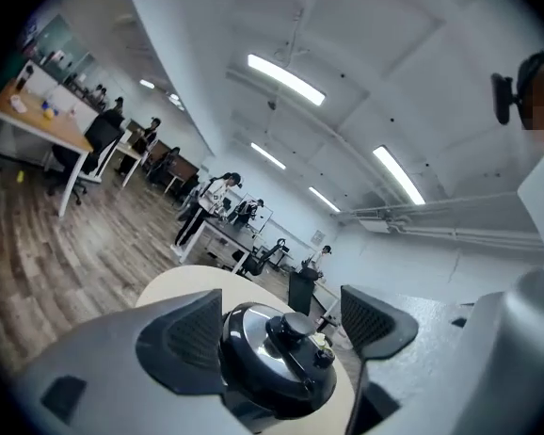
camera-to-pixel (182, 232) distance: 2.05 meters.
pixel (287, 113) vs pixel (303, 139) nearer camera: Pixel (287, 113).
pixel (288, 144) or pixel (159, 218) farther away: Pixel (288, 144).
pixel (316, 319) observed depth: 2.92 meters.
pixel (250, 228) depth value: 5.15 meters.
